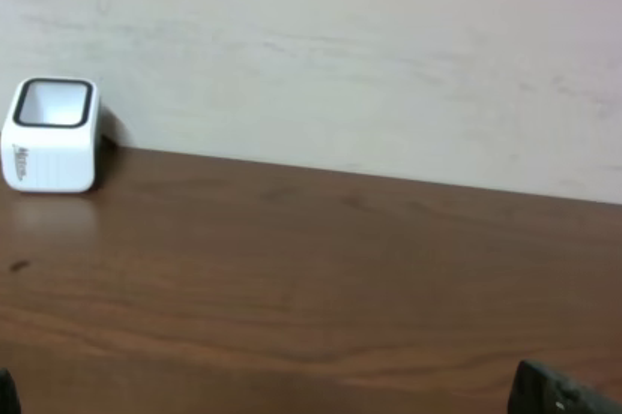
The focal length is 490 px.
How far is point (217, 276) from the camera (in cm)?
40.1
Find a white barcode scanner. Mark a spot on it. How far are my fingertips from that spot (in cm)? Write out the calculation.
Where the fingertips would meet: at (254, 409), depth ≈ 9.5 cm
White barcode scanner: at (47, 137), depth ≈ 46.7 cm
Ahead = object depth - fingertip depth = 46.7 - 9.5 = 37.2 cm
Right of the fingertips ≈ -20.0 cm
Down from the fingertips ≈ -12.5 cm
Straight-line distance = √(ahead² + right² + down²) = √(37.2² + (-20.0)² + (-12.5)²) = 44.0 cm
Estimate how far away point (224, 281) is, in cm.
39.6
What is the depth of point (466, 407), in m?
0.31
